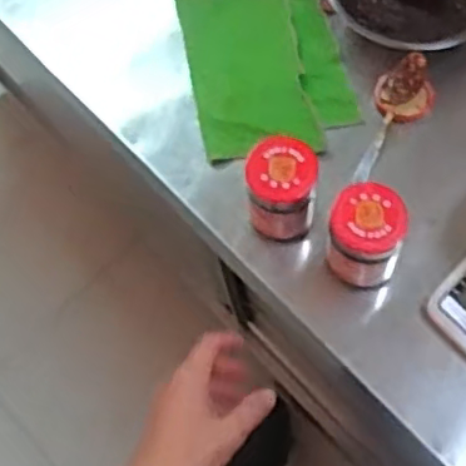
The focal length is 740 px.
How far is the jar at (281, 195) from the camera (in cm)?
67.8
